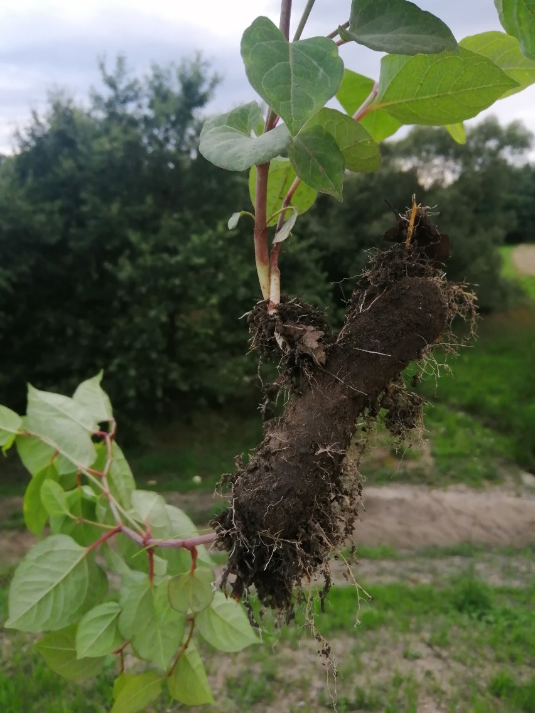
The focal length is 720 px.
### At what distance from the camera does pixel 399,73 appear? Tell me briefly.
Roughly 14.5 in.

### Tell me the distance from the camera to the soil clump on root. Tell me briefly.
Looks like 14.8 in.

### Tell me if the red stem located at 262,228 is nearer to the camera than 10 in.
No

### Estimate, in the real 3D scene, the distance from the red stem located at 262,228 to the green leaf located at 439,86. Tell me briefly.
Estimated: 4.5 in.

